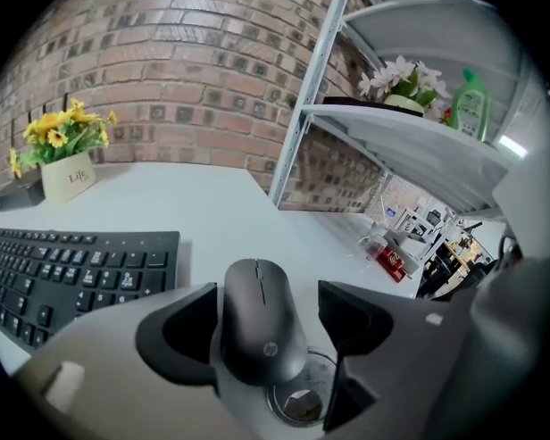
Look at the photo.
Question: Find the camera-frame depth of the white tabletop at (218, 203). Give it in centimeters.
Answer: about 23.0 centimetres

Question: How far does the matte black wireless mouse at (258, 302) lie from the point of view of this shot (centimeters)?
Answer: about 7.1 centimetres

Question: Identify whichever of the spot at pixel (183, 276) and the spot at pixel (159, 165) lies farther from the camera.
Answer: the spot at pixel (159, 165)

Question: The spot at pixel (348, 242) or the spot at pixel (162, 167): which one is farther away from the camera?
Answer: the spot at pixel (348, 242)

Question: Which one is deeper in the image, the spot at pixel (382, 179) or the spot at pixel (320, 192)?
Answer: the spot at pixel (382, 179)

